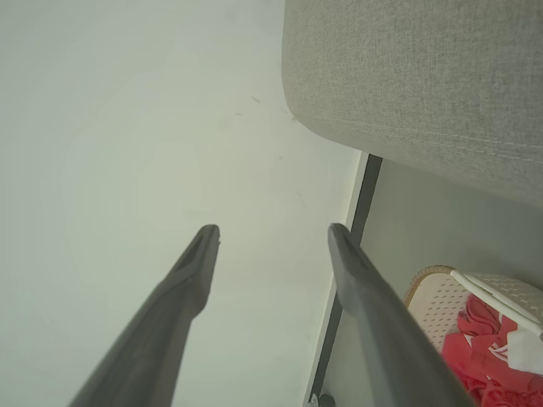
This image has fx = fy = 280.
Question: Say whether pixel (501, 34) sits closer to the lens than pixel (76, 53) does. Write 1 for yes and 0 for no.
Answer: 1

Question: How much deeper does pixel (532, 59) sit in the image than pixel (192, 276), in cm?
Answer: Pixel (532, 59) is farther by 2.3 centimetres.

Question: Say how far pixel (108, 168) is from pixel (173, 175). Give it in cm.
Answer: About 13.0 centimetres.

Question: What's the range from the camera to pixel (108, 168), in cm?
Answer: Its depth is about 59.5 centimetres.

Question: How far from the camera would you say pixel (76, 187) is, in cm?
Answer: Looks like 59.3 centimetres.

